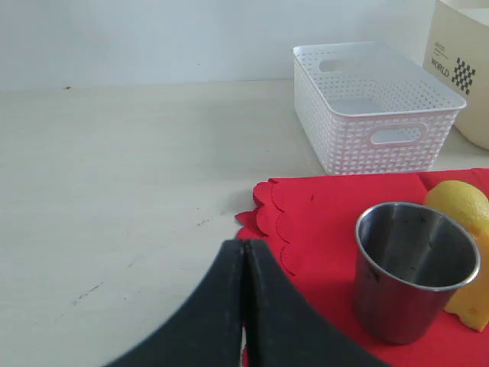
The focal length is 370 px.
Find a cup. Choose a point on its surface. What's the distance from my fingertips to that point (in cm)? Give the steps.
Where the fingertips would meet: pixel (248, 266), depth ≈ 12.0 cm
Cup: pixel (412, 268), depth ≈ 29.7 cm
Forward = object depth - fingertip depth = 29.7 - 12.0 = 17.7 cm
Right of the fingertips ≈ 13.1 cm
Down from the fingertips ≈ 4.8 cm
Total distance = √(forward² + right² + down²) = √(17.7² + 13.1² + 4.8²) = 22.5 cm
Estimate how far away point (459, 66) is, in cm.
50.3
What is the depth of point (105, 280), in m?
0.33
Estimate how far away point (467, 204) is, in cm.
32.1
